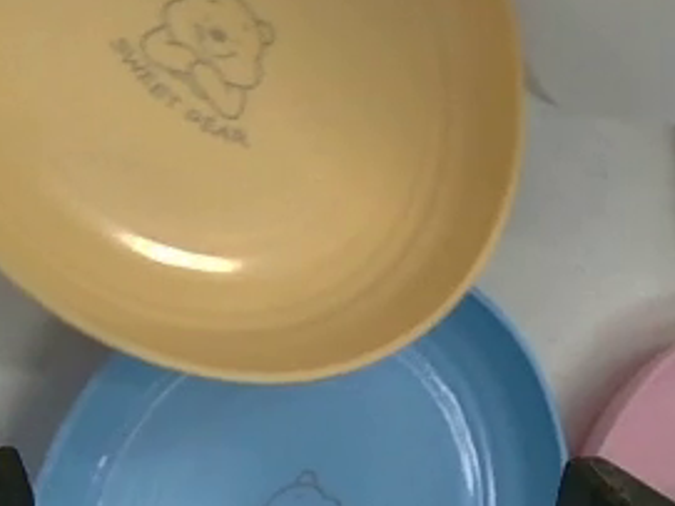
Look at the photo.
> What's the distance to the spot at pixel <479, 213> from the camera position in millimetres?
~307 mm
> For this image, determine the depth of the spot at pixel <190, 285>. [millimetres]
~277 mm
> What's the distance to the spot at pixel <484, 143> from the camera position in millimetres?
~317 mm
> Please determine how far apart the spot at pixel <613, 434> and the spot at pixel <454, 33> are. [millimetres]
~176 mm
